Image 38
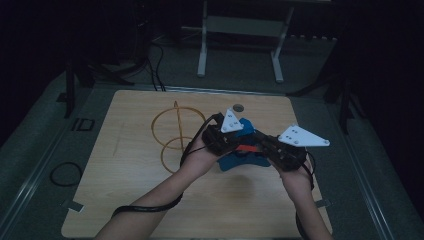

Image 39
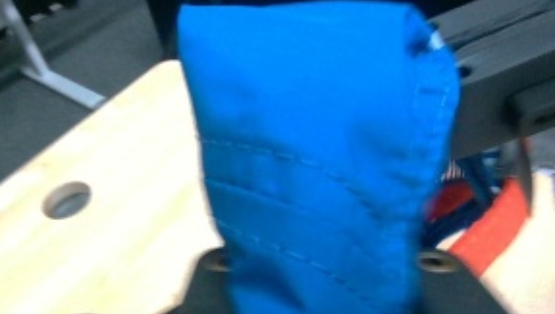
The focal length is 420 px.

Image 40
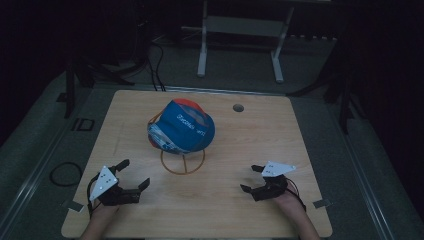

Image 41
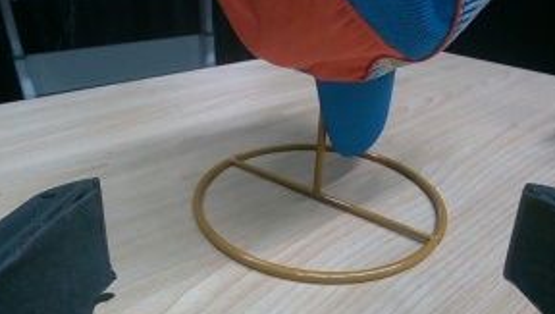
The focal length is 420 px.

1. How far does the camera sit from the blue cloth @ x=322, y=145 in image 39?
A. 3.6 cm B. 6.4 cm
B
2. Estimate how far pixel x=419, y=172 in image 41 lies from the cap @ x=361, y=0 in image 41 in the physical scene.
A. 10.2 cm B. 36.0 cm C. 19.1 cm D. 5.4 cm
C
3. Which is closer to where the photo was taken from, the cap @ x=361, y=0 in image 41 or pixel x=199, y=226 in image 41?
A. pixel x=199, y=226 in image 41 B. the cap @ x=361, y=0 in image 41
B
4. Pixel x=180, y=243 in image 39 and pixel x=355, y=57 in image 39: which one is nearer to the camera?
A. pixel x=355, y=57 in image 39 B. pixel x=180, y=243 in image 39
A
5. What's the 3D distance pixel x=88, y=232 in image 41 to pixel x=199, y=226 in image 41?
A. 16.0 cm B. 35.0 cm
A
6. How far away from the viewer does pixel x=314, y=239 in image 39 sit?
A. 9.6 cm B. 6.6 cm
B
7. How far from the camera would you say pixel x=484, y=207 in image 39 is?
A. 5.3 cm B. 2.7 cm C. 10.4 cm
C
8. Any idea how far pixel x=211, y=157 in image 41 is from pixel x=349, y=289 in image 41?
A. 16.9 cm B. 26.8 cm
A
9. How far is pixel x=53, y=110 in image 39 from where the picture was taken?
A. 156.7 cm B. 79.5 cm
A
